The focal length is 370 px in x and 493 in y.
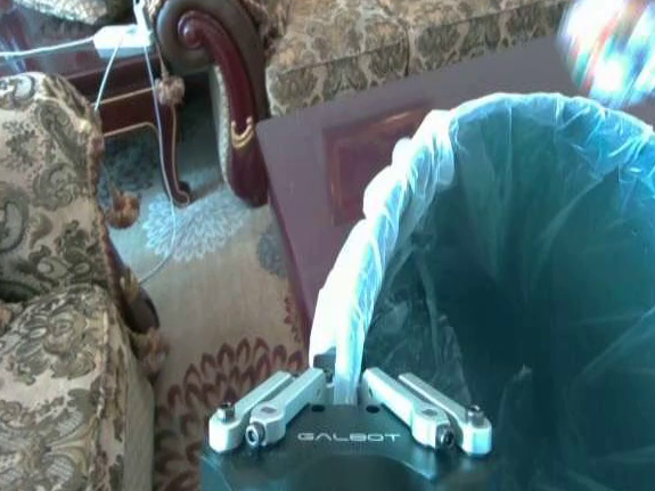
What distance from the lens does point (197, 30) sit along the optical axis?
109.9 cm

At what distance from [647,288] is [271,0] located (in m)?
1.270

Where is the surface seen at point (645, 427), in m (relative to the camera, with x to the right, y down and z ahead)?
(0.206, 0.088, 0.243)

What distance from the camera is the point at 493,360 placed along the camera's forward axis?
0.288 metres

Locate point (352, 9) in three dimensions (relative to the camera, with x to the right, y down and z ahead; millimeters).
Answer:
(93, -655, 1352)

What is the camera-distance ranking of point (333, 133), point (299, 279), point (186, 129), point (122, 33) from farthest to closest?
point (186, 129) → point (122, 33) → point (333, 133) → point (299, 279)

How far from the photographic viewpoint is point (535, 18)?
1381 millimetres

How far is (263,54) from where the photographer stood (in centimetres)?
123.6

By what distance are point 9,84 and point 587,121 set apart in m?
0.921

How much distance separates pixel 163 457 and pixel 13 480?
488mm

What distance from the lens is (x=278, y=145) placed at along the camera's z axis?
82.6 cm

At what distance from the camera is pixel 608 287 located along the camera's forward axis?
24.7cm

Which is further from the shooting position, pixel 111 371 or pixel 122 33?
pixel 122 33

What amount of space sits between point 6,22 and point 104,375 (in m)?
1.465

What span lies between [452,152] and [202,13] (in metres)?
1.099

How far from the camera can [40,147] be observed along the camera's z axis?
26.38 inches

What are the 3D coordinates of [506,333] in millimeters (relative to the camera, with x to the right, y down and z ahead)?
(136, 50, 282)

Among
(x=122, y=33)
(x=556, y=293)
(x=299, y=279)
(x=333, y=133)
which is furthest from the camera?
(x=122, y=33)

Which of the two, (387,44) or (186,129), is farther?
(186,129)

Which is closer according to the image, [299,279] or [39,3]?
[299,279]

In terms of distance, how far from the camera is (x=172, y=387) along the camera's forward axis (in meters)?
1.058

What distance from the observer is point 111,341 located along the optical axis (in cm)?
66.7

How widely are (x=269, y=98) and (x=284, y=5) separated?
11.03 inches
